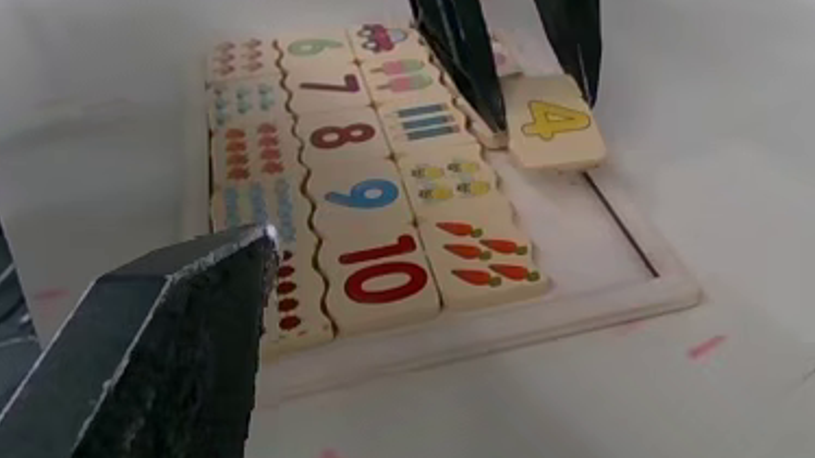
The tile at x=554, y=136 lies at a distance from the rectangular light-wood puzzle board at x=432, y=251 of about 5.6 centimeters.
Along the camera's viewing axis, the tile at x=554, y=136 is 27.0 centimeters out.
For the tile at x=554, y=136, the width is 2.7 centimeters.
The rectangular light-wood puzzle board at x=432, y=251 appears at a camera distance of 24.6 centimeters.
